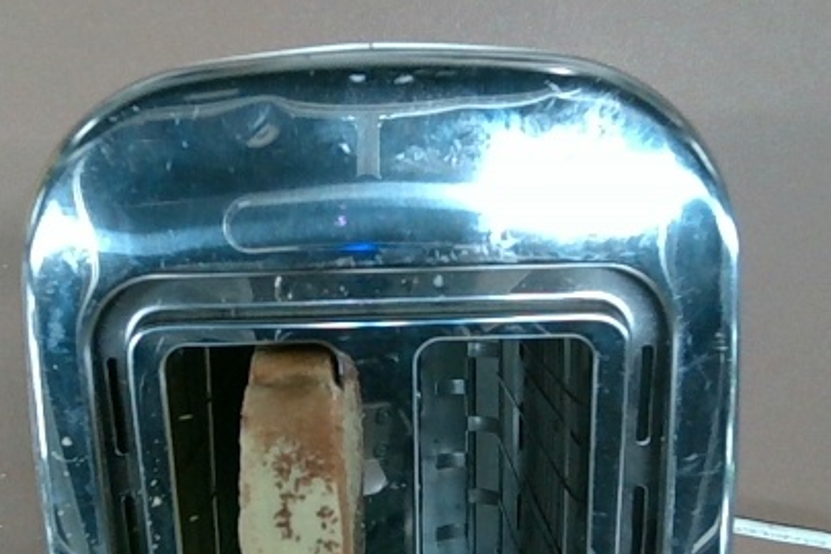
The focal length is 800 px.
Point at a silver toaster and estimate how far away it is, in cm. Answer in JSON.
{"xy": [499, 226], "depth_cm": 15.7}
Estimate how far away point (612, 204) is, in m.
0.16
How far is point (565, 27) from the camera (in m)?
0.32
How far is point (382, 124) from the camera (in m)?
0.15
